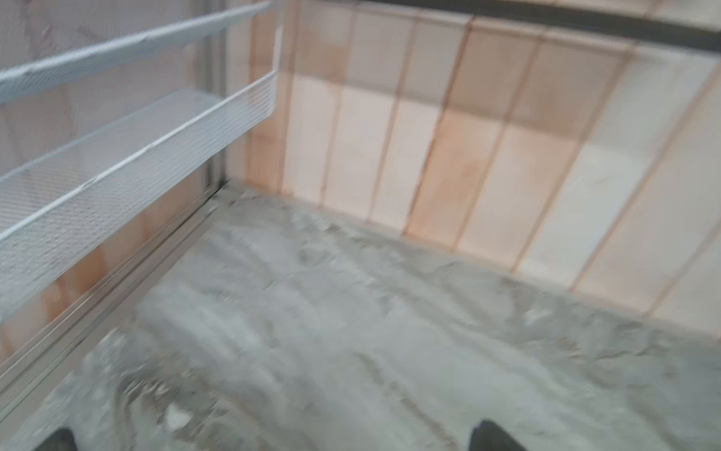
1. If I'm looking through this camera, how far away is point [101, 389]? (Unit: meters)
about 0.285 m
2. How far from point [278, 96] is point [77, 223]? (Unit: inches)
about 14.0 in
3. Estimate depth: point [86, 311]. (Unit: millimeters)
about 369 mm
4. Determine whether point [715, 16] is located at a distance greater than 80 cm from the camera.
no
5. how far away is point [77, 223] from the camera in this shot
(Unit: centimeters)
about 20.0 cm
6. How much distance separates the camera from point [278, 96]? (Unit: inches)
about 20.2 in
